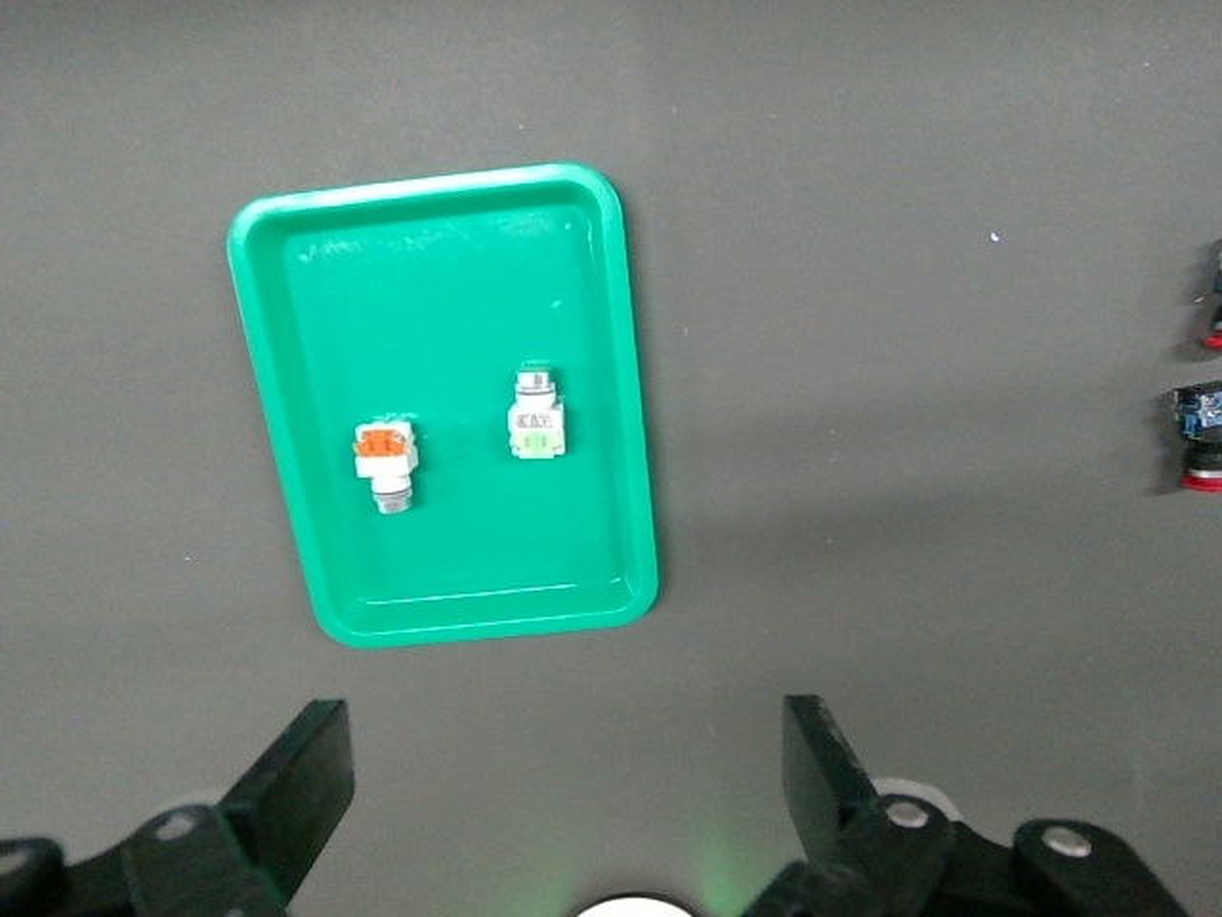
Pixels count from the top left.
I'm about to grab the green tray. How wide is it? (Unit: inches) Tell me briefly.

Just about 10.4 inches.

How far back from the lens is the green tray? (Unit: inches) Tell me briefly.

Estimated at 20.2 inches.

